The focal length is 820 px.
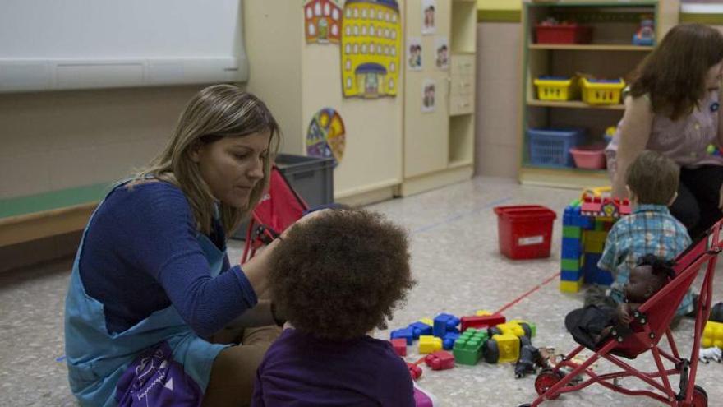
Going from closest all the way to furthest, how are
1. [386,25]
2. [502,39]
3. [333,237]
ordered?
[333,237] → [386,25] → [502,39]

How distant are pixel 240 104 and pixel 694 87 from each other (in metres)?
2.40

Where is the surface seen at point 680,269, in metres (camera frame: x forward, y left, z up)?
(2.19, -0.85, -0.17)

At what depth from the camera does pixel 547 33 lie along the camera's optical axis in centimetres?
595

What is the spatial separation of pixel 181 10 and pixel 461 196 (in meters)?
2.32

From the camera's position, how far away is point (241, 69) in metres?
4.84

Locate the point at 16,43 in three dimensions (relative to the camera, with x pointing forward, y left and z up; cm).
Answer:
(366, 153, 71)

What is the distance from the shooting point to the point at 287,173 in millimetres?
4238

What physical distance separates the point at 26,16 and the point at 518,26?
3.78 m

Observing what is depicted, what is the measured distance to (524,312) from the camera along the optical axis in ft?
10.6

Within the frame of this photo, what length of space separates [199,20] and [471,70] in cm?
243

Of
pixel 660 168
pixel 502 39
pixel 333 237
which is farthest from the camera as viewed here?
pixel 502 39

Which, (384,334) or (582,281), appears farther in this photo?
(582,281)

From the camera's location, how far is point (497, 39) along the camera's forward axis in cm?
639

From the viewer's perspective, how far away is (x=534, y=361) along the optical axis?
8.73 feet

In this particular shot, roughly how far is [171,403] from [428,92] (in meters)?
4.20

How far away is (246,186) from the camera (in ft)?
6.35

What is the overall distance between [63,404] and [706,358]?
205 cm

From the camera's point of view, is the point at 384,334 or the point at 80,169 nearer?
the point at 384,334

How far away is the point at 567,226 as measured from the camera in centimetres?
348

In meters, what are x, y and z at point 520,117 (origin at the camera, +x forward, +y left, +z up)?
(6.15, -1.19, 0.64)

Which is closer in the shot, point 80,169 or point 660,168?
point 660,168

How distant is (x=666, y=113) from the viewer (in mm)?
3619
